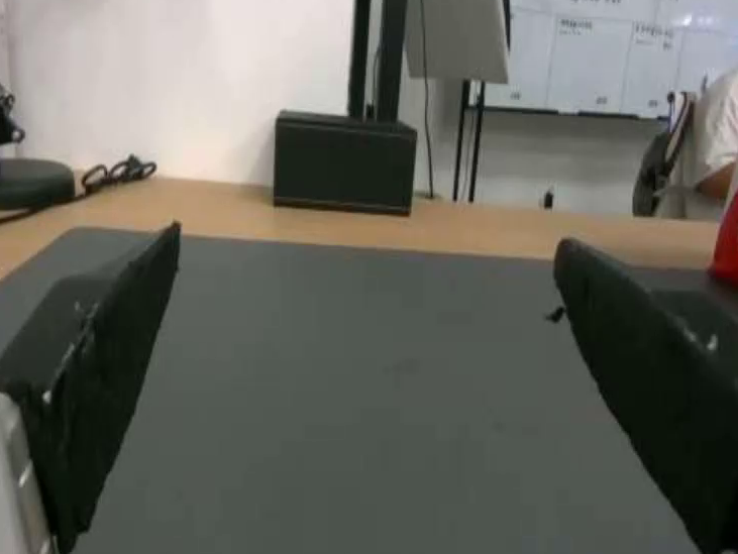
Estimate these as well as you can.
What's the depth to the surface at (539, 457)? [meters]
Approximately 0.286 m.

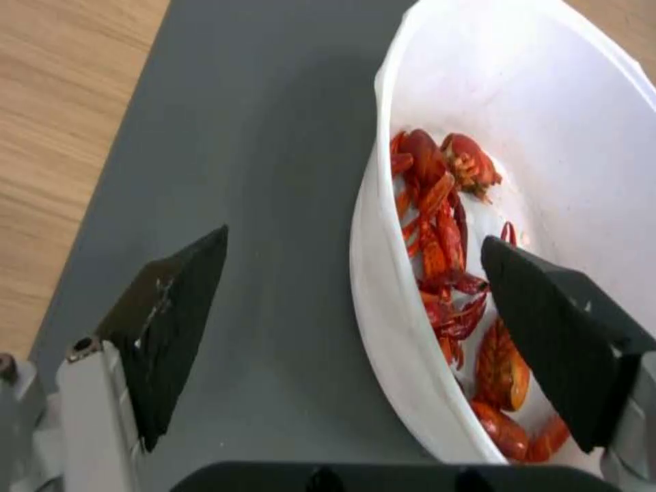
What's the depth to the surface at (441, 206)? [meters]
Approximately 0.219 m.

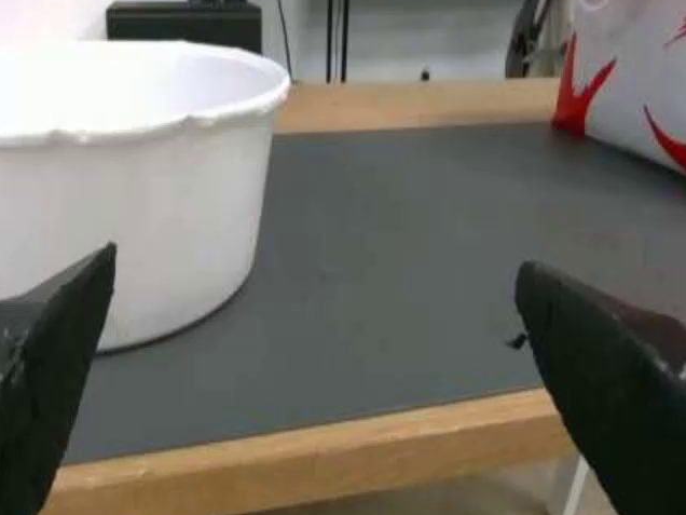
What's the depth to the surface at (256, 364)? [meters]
Approximately 0.263 m.

